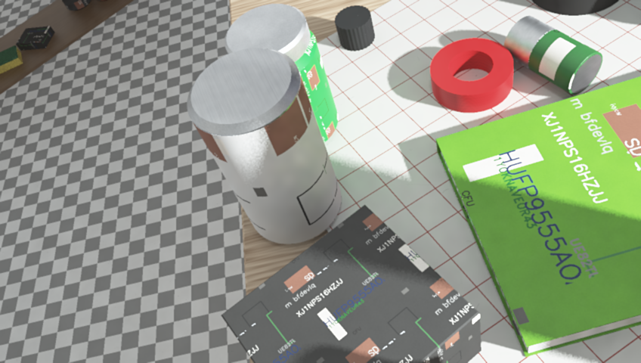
Report the depth difference of the cap near (x=354, y=28) with respect to the can near (x=267, y=143). Roughly is fine.
167 mm.
Report the depth difference of pixel (x=574, y=44) with respect to the box near (x=357, y=305). Roughly is fine.
99 mm.
Report the depth difference of pixel (x=130, y=65) with respect to pixel (x=285, y=72). Roughly is fine.
1319 mm.
Report the depth difference of pixel (x=236, y=349) with respect to pixel (x=294, y=326). Roughly is fine.
765 mm.
how far is the can near (x=267, y=143) from the cap near (x=354, y=28) in real life
Roughly is fine.
204 mm.
